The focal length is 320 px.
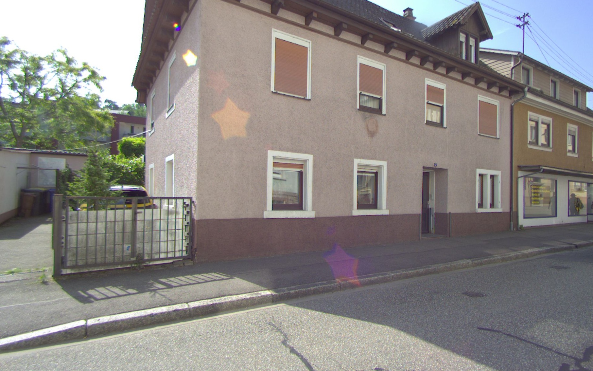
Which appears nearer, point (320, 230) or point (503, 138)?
point (320, 230)

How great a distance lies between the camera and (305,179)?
775 centimetres

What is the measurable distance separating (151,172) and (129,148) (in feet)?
43.8

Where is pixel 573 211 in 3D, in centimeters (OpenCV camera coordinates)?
(1424, 127, 1645)

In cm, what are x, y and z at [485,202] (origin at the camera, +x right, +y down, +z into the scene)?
(707, 61, 1199)

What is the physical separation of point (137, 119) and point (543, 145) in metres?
42.8

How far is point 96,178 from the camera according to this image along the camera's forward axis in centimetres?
646

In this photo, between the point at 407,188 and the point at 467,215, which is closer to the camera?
the point at 407,188

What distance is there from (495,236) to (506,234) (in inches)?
35.6

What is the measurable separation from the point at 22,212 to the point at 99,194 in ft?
31.6

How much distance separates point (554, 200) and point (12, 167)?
76.0ft

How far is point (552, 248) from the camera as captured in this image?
31.2 feet

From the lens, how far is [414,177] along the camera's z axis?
387 inches

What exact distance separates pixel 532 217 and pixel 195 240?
47.5 ft

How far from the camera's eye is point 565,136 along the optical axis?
16.3 meters

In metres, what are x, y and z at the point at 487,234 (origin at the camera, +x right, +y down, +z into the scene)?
(6.53, 1.61, 10.97)

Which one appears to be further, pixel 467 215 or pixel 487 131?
pixel 487 131

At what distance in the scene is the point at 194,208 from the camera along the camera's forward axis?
637 cm

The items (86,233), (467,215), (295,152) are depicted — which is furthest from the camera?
(467,215)

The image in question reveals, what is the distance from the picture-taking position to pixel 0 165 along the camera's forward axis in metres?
10.8

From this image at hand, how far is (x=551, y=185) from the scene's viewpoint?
1504cm

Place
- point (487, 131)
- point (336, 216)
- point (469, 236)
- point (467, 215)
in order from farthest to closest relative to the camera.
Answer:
point (487, 131), point (467, 215), point (469, 236), point (336, 216)

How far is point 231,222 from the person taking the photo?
6785 mm
